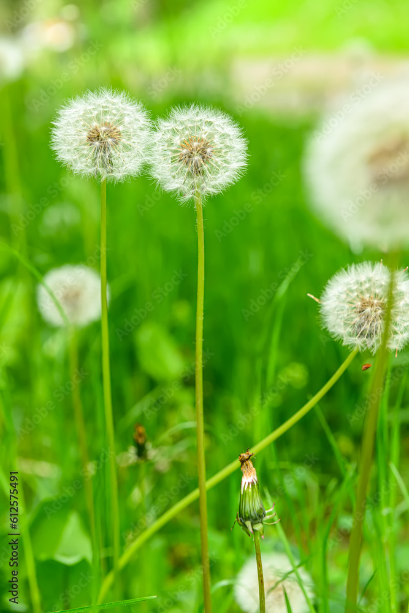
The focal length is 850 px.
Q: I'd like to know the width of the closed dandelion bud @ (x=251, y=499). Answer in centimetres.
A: 1.4cm
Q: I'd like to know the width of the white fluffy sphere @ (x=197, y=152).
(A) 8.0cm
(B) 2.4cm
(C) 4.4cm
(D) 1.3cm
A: C
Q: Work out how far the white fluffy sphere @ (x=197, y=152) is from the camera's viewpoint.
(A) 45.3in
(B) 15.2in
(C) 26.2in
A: B
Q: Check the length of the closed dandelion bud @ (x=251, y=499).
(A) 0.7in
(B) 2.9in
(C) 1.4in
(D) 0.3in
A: C
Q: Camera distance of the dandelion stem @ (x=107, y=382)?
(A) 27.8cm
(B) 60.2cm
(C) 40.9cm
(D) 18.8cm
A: C
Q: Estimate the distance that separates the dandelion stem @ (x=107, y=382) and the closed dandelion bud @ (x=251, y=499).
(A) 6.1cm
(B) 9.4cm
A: B
